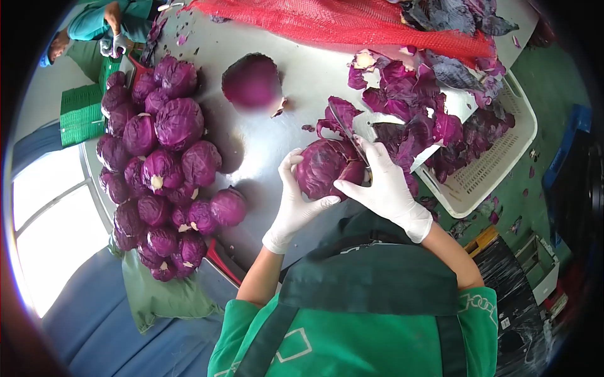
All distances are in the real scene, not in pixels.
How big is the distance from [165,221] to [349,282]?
0.560 m

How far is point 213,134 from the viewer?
46.8cm

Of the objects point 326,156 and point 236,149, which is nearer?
point 326,156

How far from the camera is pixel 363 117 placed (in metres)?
0.347

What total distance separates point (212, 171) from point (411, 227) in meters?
0.439

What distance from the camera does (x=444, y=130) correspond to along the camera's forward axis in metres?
0.282

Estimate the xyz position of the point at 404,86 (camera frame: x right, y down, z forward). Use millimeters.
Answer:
(173, -185, 277)

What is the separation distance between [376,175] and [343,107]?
0.163 metres

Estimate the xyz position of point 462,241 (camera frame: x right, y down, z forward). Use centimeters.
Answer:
(104.1, 34.5, 95.6)

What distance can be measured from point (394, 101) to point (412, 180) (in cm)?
16.3

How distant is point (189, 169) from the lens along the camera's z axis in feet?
1.282

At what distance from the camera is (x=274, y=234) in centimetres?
32.4

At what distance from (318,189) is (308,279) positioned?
0.454ft

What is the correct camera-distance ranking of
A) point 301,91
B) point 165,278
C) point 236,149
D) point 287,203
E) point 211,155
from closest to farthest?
point 287,203 → point 301,91 → point 211,155 → point 236,149 → point 165,278

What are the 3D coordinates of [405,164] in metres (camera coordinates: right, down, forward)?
(0.196, -0.052, 0.349)

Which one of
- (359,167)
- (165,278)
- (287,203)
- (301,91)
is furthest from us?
(165,278)

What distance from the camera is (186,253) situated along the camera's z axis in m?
0.493

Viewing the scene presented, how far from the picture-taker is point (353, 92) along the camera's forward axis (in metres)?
0.331

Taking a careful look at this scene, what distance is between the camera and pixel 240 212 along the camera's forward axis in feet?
1.505

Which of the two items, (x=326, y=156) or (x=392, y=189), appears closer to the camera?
(x=392, y=189)

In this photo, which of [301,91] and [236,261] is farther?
[236,261]

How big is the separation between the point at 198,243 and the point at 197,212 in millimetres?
127

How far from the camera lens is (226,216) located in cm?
43.3
